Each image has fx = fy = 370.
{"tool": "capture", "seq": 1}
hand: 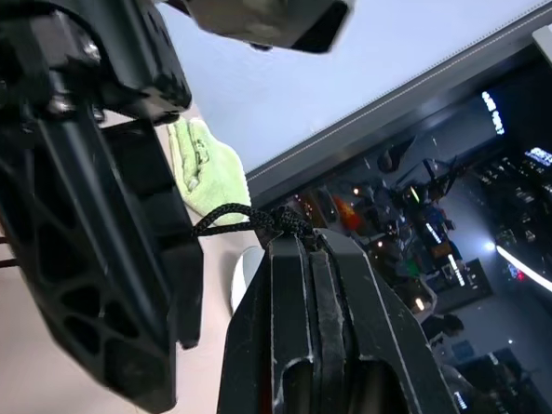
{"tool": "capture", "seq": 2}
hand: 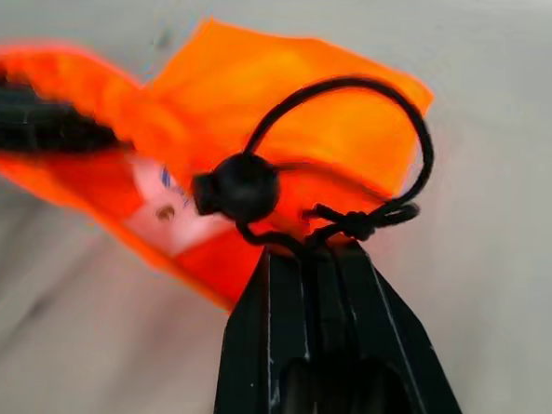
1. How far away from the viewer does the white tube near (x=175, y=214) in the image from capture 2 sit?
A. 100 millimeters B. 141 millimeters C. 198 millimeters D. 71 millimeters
B
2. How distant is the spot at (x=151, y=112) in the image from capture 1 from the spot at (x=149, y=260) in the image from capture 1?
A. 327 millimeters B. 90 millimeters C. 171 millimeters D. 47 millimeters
D
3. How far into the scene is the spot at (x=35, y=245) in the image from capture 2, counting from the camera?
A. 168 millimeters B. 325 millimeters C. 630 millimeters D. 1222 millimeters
A
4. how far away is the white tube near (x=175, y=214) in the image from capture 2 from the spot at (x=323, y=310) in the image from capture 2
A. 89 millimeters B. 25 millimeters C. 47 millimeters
A
